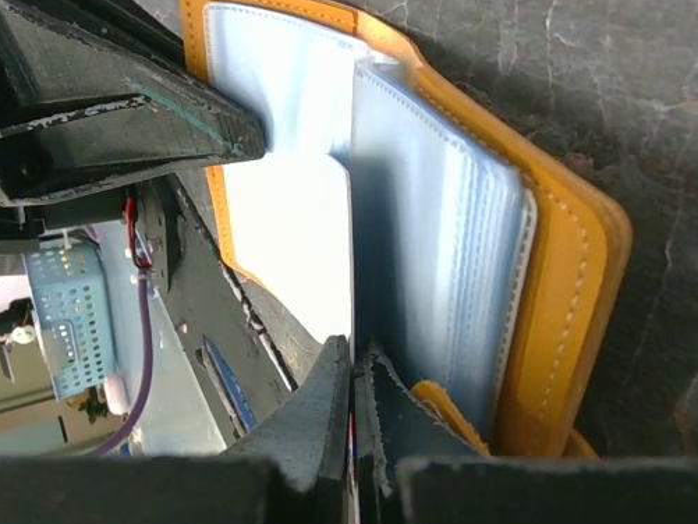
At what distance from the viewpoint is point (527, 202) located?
8.9 cm

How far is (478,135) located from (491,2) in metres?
0.025

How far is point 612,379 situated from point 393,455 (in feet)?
0.148

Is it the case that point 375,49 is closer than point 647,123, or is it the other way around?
point 647,123

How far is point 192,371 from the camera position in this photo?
395 mm

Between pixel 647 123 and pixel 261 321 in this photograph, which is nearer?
pixel 647 123

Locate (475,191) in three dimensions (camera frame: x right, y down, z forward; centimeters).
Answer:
(2.1, -1.1, 9.8)

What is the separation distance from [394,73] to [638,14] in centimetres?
5.3

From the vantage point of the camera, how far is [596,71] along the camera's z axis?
0.303 feet

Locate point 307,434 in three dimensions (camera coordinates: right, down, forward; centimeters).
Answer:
(-0.6, 2.5, 8.5)

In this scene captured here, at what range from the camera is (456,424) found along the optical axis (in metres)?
0.109

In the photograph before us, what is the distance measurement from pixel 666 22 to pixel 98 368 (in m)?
0.852

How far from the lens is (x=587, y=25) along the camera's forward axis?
0.304ft

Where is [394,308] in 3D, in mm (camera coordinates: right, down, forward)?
(10, 10, 133)

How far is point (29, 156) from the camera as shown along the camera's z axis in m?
0.188

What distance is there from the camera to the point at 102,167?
0.618 ft

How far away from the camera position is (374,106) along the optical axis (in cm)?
12.7

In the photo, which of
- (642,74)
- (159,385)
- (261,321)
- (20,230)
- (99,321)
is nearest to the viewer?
(642,74)

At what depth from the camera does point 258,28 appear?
16.1cm

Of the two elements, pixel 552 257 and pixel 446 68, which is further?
pixel 446 68

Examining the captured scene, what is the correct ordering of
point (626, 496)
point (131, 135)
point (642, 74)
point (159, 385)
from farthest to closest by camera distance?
point (159, 385)
point (131, 135)
point (642, 74)
point (626, 496)

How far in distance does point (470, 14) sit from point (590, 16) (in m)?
0.028

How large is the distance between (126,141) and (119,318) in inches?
23.42
